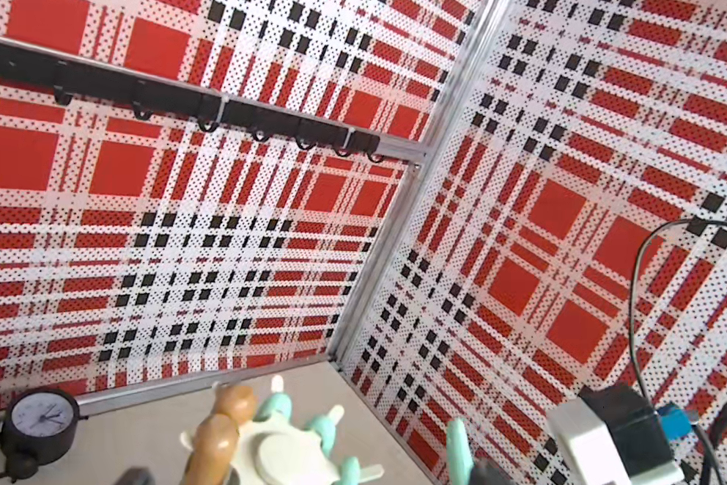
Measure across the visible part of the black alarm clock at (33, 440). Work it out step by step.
True size ≈ 8.2 cm
Endpoints: (6, 411), (53, 461)
Size in pixels = √((53 - 6)² + (461 - 411)²) = 69 px
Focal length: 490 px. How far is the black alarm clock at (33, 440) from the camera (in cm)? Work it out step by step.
Distance from the camera = focal length × true size / size in pixels = 490 × 8.2 / 69 = 58.2 cm
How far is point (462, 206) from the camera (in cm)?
91.9
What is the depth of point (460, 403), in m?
0.906
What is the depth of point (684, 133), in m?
0.682
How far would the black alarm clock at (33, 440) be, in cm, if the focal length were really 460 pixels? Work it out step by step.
Distance from the camera = focal length × true size / size in pixels = 460 × 8.2 / 69 = 54.7 cm
